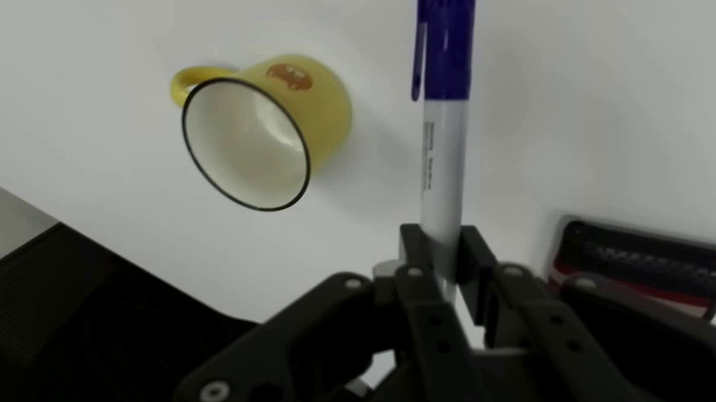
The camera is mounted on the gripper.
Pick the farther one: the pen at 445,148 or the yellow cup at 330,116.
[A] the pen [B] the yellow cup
[B]
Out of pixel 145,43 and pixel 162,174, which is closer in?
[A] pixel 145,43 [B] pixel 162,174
[A]
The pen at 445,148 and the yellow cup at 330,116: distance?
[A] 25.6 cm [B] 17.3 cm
[B]
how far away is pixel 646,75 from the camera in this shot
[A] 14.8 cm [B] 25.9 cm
[B]
